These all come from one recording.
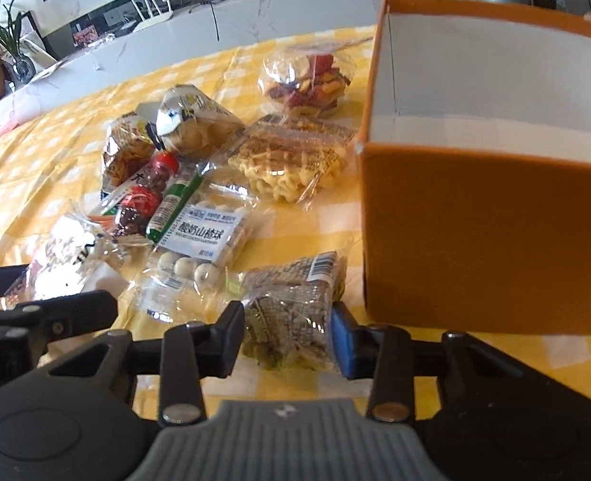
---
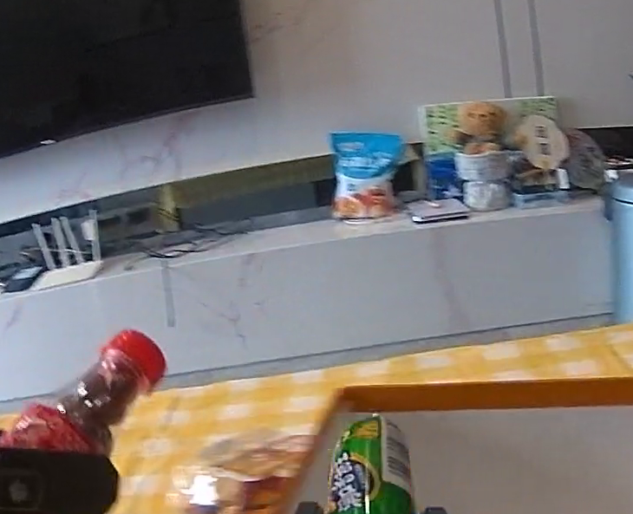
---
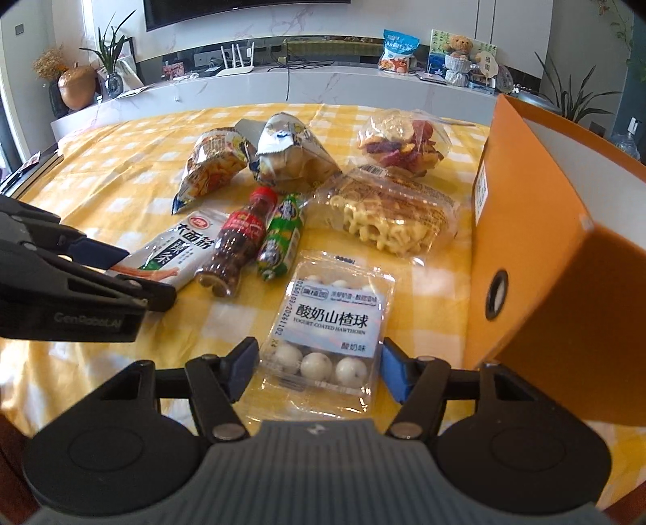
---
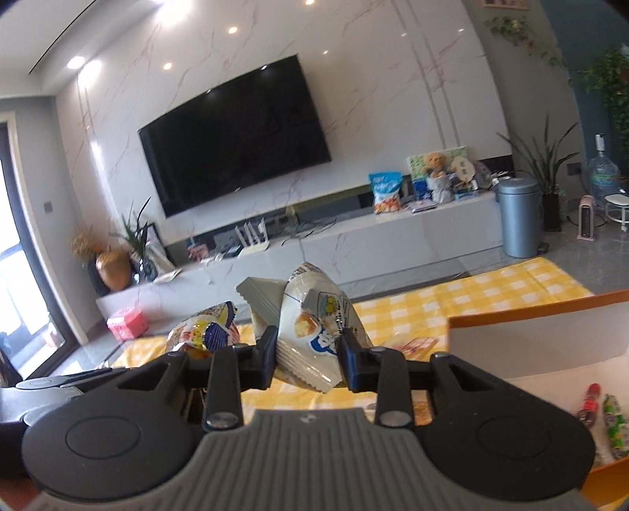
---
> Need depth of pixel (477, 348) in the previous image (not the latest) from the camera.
approximately 141mm
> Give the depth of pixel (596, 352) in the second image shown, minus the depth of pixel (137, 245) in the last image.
-1373mm
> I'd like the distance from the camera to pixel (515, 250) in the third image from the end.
approximately 1640mm
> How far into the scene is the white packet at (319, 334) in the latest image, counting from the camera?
approximately 131mm
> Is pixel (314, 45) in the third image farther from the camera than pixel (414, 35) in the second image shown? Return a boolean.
false
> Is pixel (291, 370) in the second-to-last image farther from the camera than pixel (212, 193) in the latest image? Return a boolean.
false
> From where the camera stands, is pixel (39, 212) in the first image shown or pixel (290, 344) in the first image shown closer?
pixel (290, 344) in the first image shown
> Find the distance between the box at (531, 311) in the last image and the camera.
approximately 267mm
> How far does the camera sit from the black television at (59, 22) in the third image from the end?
approximately 1668mm
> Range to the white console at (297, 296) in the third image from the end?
approximately 1688mm
